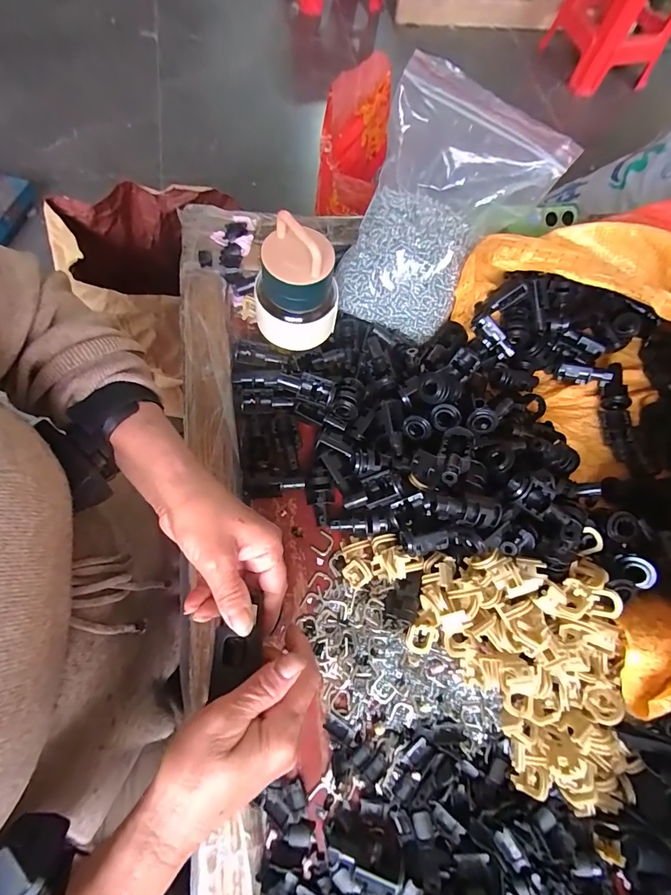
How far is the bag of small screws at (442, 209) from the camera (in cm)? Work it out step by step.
Edges: (494, 94), (355, 317)
Physical span ≈ 23.9 cm
Span in pixels = √((494 − 355)² + (317 − 94)²) = 263 px
Focal length ≈ 400 px
Distance from the camera = focal length × physical span ÷ span in pixels = 400 × 23.9 ÷ 263 = 36.3 cm
